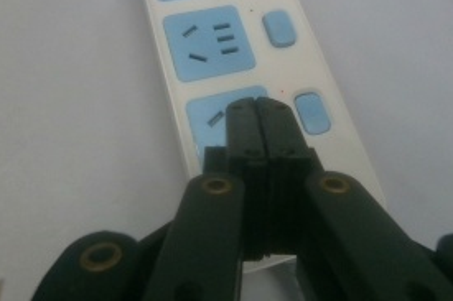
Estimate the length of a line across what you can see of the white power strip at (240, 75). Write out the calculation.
Real span: about 7.0 cm
Edges: (172, 105), (316, 44)
Span in the image = sqrt((316 - 172)^2 + (105 - 44)^2) = 156 px
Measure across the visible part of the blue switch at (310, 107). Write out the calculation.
Real span: about 1.7 cm
Edges: (305, 94), (320, 133)
Span in the image = sqrt((320 - 305)^2 + (133 - 94)^2) = 42 px
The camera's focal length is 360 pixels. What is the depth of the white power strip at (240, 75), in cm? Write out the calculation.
Distance = focal length * real span / span in the image = 360 * 7.0 / 156 = 16.2 cm
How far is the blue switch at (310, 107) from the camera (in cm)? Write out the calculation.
Distance = focal length * real span / span in the image = 360 * 1.7 / 42 = 14.6 cm
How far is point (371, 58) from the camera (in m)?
0.196
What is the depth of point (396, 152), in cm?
17.6
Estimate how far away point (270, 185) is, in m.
0.079
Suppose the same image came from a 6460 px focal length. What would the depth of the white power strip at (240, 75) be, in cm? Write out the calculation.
Distance = focal length * real span / span in the image = 6460 * 7.0 / 156 = 289.9 cm
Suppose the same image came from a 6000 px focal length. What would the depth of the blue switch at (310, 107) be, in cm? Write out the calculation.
Distance = focal length * real span / span in the image = 6000 * 1.7 / 42 = 242.9 cm
